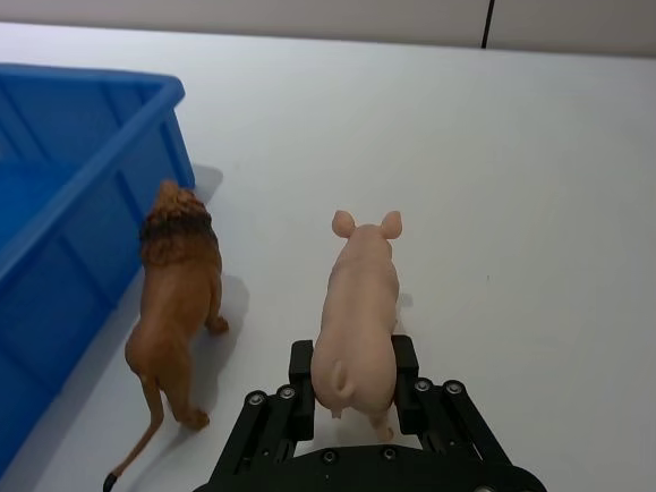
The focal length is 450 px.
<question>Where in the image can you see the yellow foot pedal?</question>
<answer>Yellow foot pedal not visible</answer>
